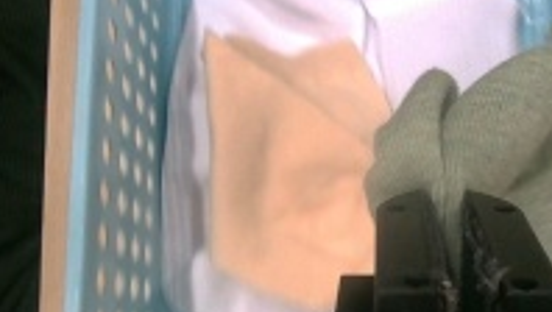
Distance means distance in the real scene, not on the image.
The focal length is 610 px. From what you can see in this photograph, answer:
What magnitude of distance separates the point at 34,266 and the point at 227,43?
15.7 centimetres

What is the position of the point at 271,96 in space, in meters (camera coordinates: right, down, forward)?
(0.000, -0.025, 0.263)

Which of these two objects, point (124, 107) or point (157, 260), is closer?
point (124, 107)

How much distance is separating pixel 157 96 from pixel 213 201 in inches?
2.37

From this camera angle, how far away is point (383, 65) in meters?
0.29

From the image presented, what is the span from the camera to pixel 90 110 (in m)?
0.22

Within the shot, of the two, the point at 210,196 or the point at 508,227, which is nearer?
the point at 508,227

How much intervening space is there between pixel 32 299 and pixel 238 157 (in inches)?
5.53

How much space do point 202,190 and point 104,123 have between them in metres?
0.06

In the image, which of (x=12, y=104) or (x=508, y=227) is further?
(x=12, y=104)

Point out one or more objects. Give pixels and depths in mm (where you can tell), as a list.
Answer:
- grey-green cloth (519, 126)
- light-blue perforated basket (115, 162): 233 mm

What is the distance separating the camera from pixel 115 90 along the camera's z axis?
0.24 m

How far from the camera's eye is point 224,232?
0.836 feet

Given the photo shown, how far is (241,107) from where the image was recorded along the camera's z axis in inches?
10.23

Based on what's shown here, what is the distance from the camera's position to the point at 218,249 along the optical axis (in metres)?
0.25

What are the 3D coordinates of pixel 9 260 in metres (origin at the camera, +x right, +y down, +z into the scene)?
(-0.131, 0.054, 0.327)

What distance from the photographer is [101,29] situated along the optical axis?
0.752 ft

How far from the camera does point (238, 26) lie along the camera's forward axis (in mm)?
295
